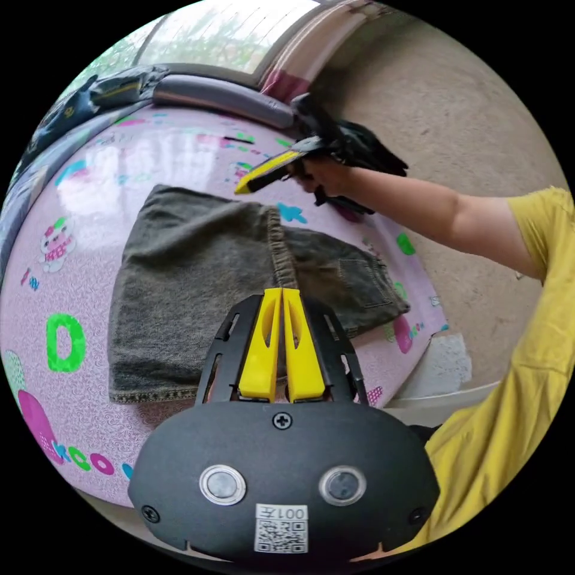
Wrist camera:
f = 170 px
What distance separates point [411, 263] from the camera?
78.7 cm
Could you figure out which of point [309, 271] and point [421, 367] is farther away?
point [421, 367]
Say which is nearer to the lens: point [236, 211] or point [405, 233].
point [236, 211]
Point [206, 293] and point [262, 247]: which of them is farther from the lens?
point [262, 247]
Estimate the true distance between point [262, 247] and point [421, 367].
104.9 cm
